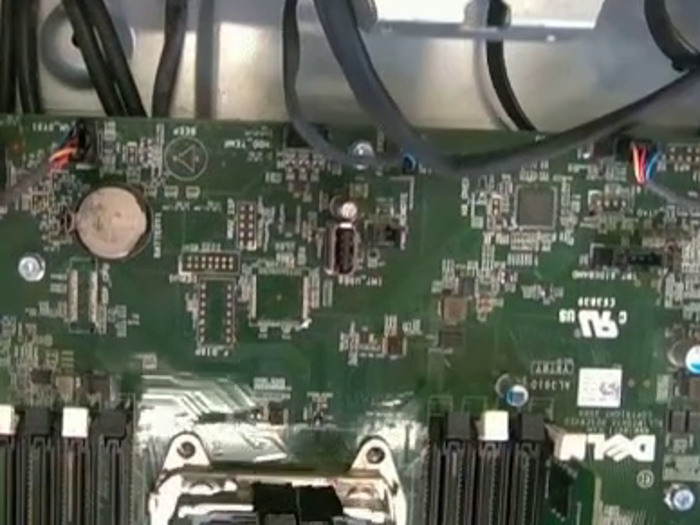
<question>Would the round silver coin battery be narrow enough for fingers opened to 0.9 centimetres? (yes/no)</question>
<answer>no</answer>
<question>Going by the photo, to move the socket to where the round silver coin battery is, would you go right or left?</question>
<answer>left</answer>
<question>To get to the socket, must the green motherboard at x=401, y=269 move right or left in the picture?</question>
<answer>left</answer>
